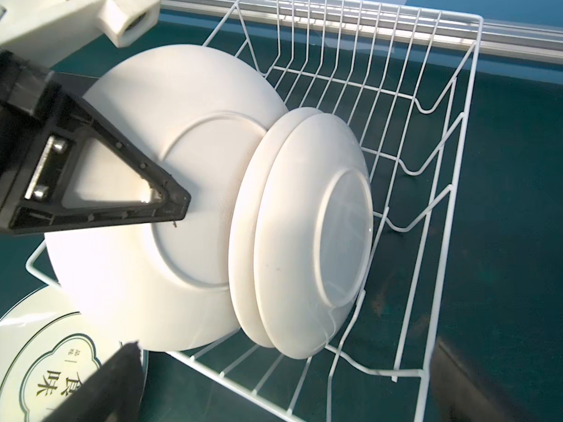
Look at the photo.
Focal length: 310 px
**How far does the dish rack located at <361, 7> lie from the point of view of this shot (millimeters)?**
Its depth is about 419 mm.

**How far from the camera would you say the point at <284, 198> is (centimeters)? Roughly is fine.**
Close to 22 cm.

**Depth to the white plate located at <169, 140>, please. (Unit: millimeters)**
Its depth is about 174 mm.

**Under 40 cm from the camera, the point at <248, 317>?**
Yes

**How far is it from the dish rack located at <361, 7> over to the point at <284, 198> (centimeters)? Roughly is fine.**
Around 35 cm.

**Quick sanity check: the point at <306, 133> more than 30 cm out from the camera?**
No

